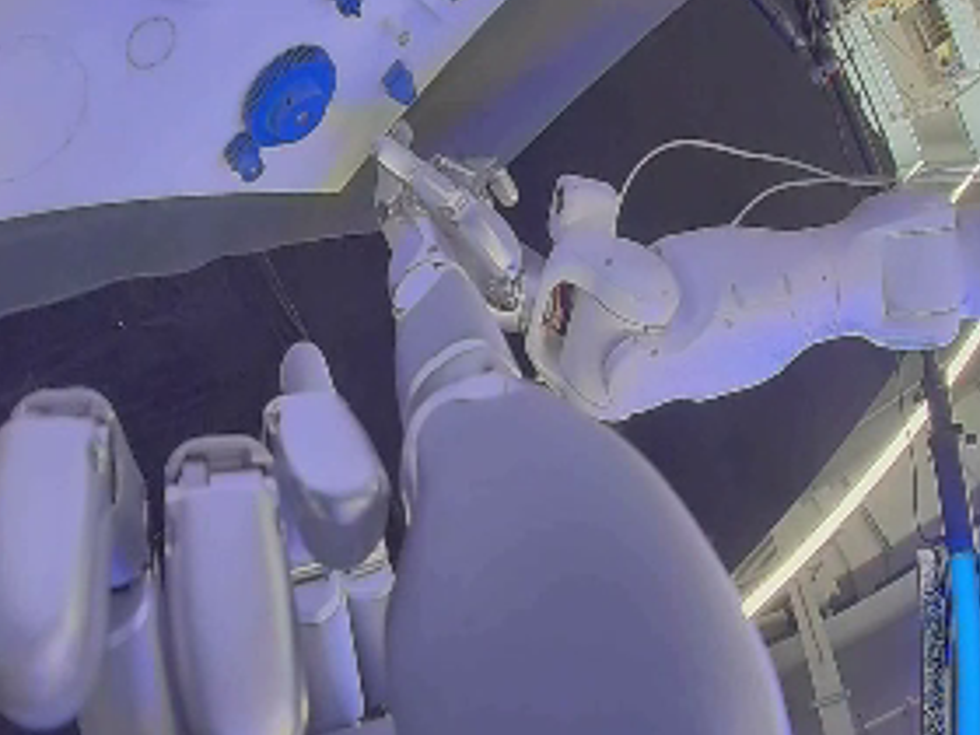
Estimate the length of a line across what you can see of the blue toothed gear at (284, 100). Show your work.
True size ≈ 5.7 cm
Edge pixels: (251, 135), (327, 58)
Size in the image = √((327 − 251)² + (135 − 58)²) = 108 px
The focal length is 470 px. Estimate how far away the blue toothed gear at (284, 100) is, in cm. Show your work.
Distance = focal length × true size / size in the image = 470 × 5.7 / 108 = 24.8 cm
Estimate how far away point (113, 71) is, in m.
0.152
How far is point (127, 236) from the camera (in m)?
0.250
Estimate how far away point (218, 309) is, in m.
0.827
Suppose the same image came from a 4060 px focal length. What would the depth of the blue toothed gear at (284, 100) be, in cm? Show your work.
Distance = focal length × true size / size in the image = 4060 × 5.7 / 108 = 214.3 cm
